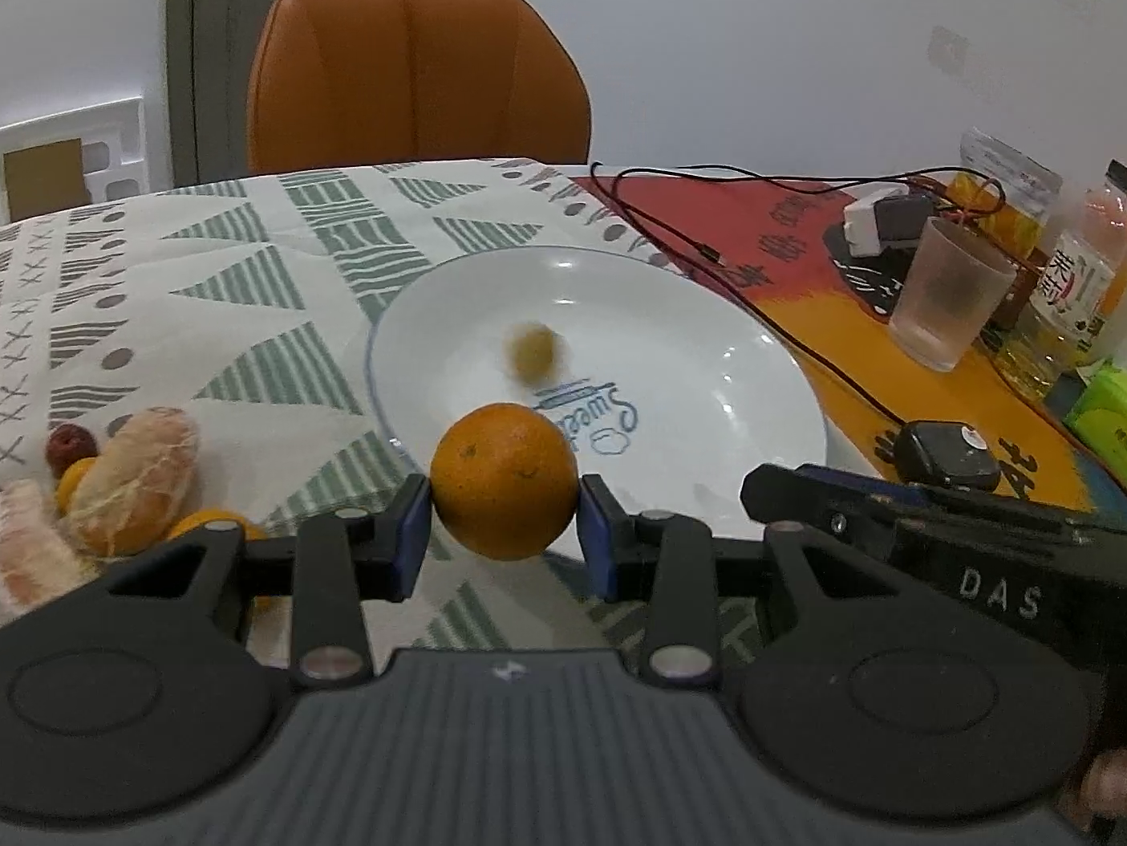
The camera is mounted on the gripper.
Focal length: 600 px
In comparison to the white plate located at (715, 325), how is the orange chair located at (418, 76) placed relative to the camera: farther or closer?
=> farther
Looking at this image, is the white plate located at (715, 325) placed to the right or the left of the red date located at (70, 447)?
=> right
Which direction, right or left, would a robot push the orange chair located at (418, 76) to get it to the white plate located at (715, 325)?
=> right
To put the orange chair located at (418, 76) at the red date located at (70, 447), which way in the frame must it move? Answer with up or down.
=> down
